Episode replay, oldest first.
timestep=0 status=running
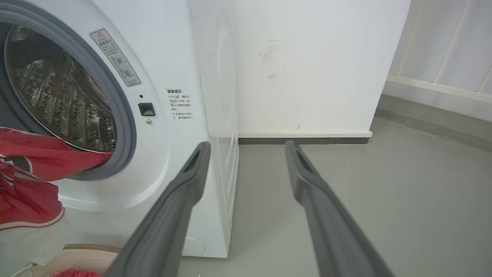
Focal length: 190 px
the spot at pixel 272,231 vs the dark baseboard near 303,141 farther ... The dark baseboard near 303,141.
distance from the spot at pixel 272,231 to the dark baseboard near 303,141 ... 53.5 cm.
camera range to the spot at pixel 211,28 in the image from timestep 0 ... 33.1 cm.
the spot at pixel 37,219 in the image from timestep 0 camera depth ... 30.5 cm.
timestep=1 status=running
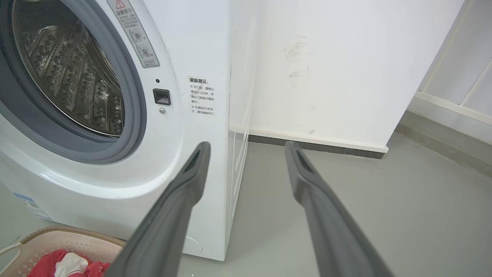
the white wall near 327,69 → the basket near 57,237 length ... 100.7 cm.
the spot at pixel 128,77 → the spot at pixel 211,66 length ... 12.8 cm.
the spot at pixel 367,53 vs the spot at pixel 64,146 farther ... The spot at pixel 367,53.
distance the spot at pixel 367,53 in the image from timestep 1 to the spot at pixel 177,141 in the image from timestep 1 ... 79.2 cm.
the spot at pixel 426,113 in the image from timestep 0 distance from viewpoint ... 116.9 cm.
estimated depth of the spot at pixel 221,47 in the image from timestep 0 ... 42.8 cm.
